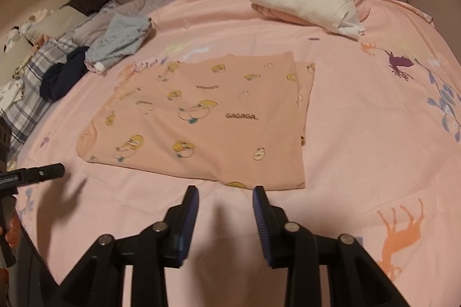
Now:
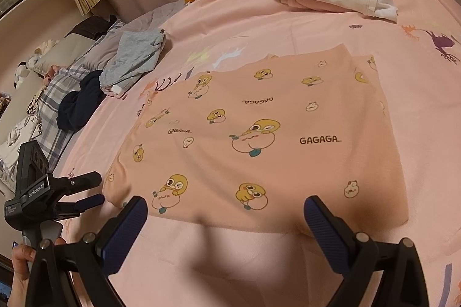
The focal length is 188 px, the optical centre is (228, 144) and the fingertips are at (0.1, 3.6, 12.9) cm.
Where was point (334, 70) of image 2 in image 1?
[275, 70]
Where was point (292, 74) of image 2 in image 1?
[240, 70]
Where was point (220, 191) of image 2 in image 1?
[163, 146]
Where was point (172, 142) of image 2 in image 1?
[137, 110]
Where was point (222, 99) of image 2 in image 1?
[181, 83]
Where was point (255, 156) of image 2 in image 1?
[193, 123]
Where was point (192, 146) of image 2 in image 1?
[151, 113]
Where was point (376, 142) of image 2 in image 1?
[285, 123]
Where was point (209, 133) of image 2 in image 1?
[165, 105]
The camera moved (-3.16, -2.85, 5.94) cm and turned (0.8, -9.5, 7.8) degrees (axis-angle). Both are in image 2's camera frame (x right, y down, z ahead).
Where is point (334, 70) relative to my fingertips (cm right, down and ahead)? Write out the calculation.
In image 1: (275, 70)
Lens distortion: too large to triangulate
Depth by eye ≈ 18.4 cm
Right of the camera ≈ 12.6 cm
Down from the camera ≈ -8.7 cm
From the fingertips = (right, down, depth) - fingertips = (12.6, -8.7, 18.4) - (0.1, 3.6, 12.9) = (12.5, -12.3, 5.5) cm
Would the fingertips close on that exact spot? no
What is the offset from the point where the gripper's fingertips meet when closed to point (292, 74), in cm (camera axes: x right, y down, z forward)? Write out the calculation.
In image 1: (240, 70)
Lens distortion: too large to triangulate
Depth by eye ≈ 21.4 cm
Right of the camera ≈ 8.0 cm
Down from the camera ≈ -8.7 cm
From the fingertips = (right, down, depth) - fingertips = (8.0, -8.7, 21.4) - (0.1, 3.6, 12.9) = (7.9, -12.3, 8.5) cm
Would the fingertips close on that exact spot? no
